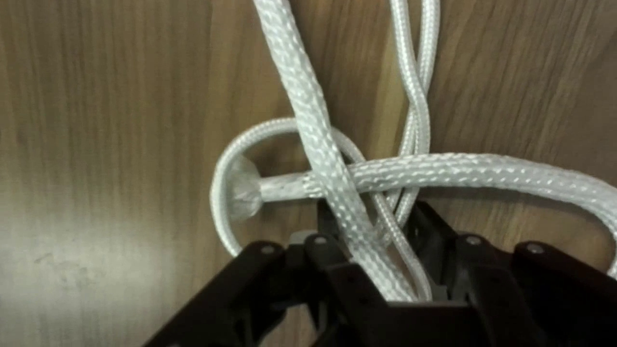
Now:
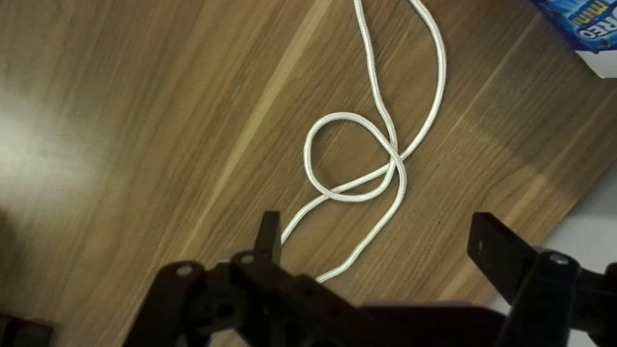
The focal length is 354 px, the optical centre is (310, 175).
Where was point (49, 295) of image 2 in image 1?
out of view
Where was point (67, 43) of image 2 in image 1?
[30, 173]
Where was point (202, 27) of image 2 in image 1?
[226, 47]
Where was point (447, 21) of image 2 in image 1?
out of view
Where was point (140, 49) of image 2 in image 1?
[141, 134]
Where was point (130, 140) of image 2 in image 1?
[185, 285]
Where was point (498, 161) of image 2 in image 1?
out of view
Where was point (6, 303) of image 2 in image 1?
out of view
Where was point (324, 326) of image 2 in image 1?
on the gripper
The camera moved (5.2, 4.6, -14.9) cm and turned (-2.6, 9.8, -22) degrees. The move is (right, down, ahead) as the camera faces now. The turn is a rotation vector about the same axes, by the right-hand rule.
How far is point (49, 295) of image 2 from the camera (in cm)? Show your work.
In image 1: out of view, so can't triangulate
Depth by eye ≈ 36.8 cm
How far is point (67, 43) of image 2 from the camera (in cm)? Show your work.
In image 1: (30, 173)
Lens distortion: small
With the camera's turn undone = (30, 173) rotated by (2.6, -9.8, 22) degrees = (-57, 19)
Parallax in x = -57 − 67 = -124 px
Pixels from centre = -57 − 310 = -367 px
Depth = (focal length × move right − pixels from centre × move ahead) ÷ parallax = (354 × 5.2 − (-367) × (-14.9)) ÷ (-124) = (1840.8 − 5468.3) ÷ (-124) = -3627.5 ÷ (-124) = 29.3 cm
